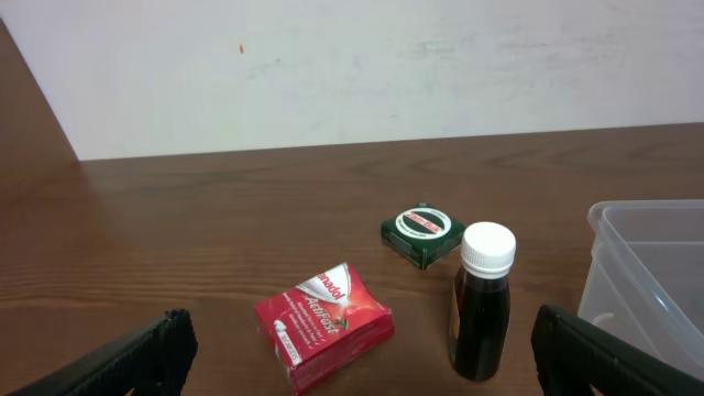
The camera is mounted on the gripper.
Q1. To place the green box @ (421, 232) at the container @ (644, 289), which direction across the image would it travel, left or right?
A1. right

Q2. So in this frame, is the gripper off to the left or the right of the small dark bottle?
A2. left

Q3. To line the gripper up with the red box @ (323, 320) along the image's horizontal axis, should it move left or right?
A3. left

